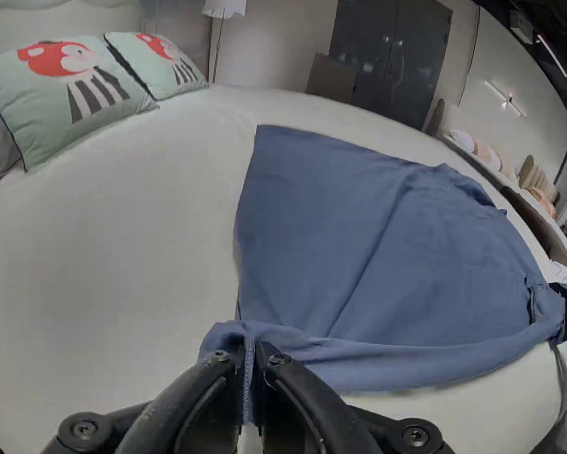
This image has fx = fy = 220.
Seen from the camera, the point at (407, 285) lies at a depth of 19.1 centimetres.
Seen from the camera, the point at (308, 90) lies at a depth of 168.8 centimetres.
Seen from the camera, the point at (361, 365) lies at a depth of 13.1 centimetres.
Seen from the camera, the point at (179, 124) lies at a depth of 40.1 centimetres.
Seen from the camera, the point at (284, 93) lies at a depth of 98.9 centimetres.
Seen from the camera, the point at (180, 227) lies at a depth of 18.7 centimetres.
